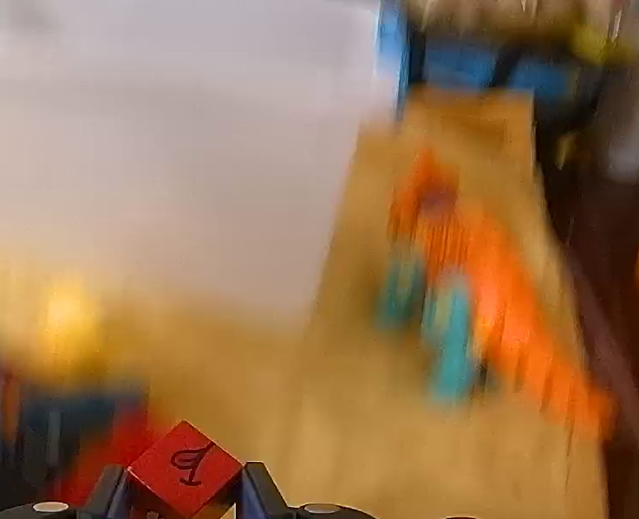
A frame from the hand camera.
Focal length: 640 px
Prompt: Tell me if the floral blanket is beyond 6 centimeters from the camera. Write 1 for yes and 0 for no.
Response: I don't see any floral blanket in this image.

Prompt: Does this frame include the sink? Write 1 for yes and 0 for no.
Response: 0

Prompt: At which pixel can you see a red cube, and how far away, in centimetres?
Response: (187, 484), 13 centimeters

